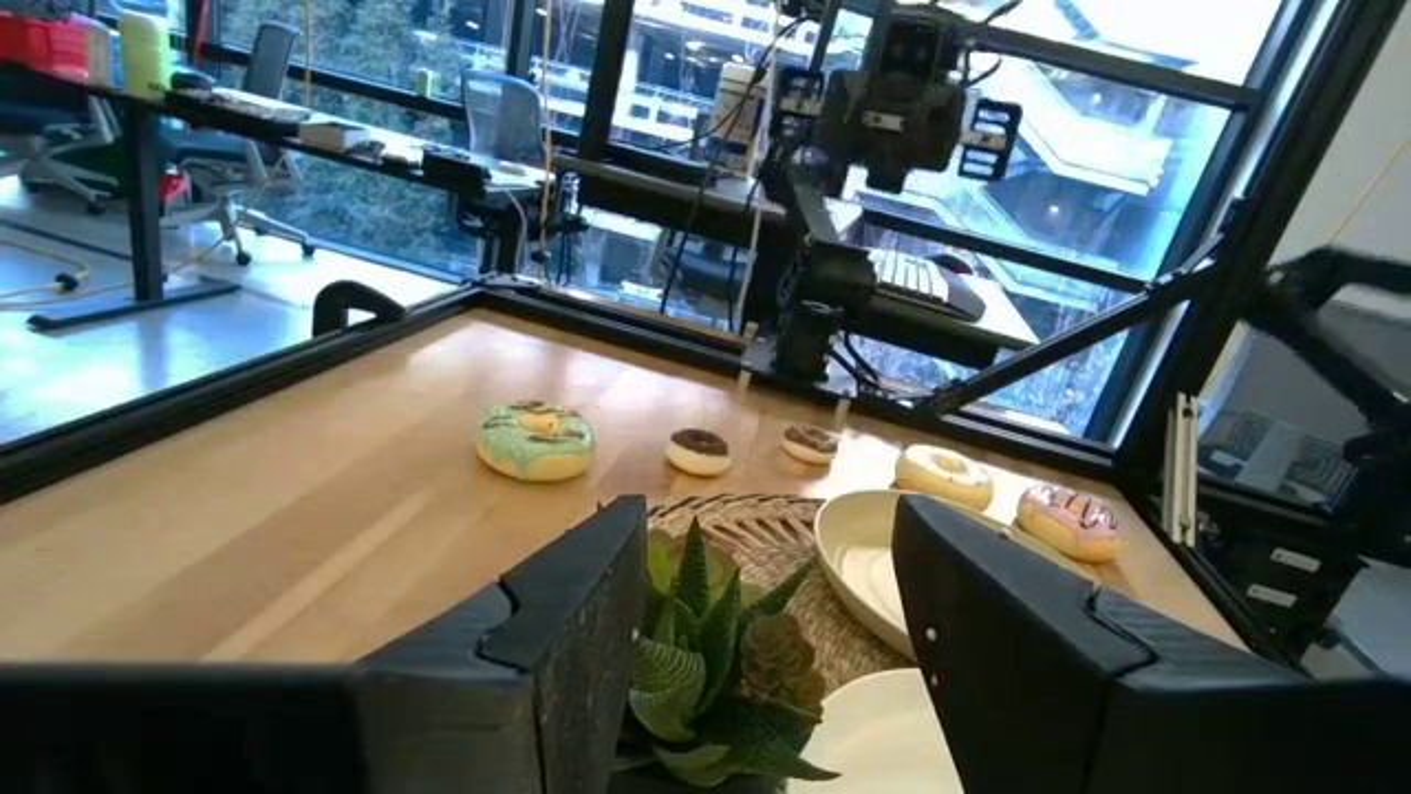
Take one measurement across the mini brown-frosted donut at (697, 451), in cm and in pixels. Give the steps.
Actual size ≈ 4.9 cm
Edge pixels: (666, 452), (728, 452)
Apparent size = 728 - 666 = 62 px
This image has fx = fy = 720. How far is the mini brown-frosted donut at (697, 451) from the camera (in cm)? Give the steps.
Distance from the camera = focal length * actual size / apparent size = 720 * 4.9 / 62 = 56.9 cm
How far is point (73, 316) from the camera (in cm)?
282.2
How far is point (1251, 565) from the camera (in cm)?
74.6
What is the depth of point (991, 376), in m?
0.771
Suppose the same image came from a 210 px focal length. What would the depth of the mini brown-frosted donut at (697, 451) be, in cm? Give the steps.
Distance from the camera = focal length * actual size / apparent size = 210 * 4.9 / 62 = 16.6 cm
